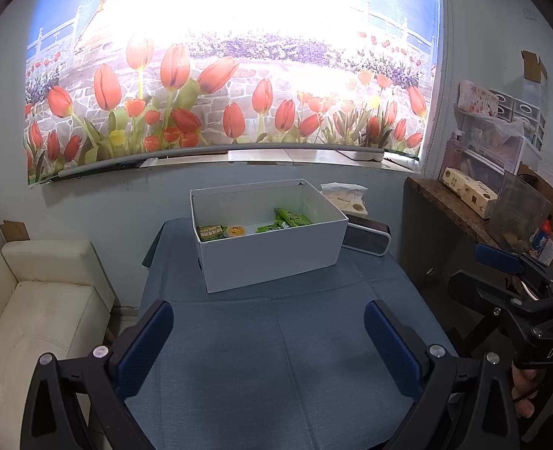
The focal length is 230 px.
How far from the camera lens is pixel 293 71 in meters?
0.532

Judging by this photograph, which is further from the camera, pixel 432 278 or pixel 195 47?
pixel 432 278

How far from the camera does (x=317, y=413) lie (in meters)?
0.237

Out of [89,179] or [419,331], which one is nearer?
[419,331]

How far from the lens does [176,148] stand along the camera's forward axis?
0.569 m

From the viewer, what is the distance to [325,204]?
51.2cm

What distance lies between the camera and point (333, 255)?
1.583 ft

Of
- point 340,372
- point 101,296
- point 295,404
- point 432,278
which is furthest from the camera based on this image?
point 432,278

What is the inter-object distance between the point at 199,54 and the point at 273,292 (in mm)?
589

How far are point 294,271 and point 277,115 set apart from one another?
1.389 ft

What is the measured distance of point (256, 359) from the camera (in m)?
0.307

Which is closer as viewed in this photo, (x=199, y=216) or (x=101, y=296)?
(x=199, y=216)

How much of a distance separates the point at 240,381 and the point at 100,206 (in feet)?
2.324

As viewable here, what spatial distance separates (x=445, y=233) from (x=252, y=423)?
128.9 centimetres

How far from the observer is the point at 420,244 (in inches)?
40.76

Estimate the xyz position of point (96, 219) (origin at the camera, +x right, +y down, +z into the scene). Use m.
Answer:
(-0.635, -0.026, 0.639)

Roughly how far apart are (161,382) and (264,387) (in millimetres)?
151

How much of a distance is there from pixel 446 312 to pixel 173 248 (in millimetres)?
1521

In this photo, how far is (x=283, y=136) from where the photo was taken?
0.642 meters

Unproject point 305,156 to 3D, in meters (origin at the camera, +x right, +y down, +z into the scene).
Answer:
(0.095, -0.226, 0.744)

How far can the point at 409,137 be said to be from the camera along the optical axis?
0.754 metres

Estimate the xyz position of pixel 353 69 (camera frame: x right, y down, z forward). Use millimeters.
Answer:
(233, -469, 556)

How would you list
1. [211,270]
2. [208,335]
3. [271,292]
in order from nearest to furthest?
[208,335], [211,270], [271,292]
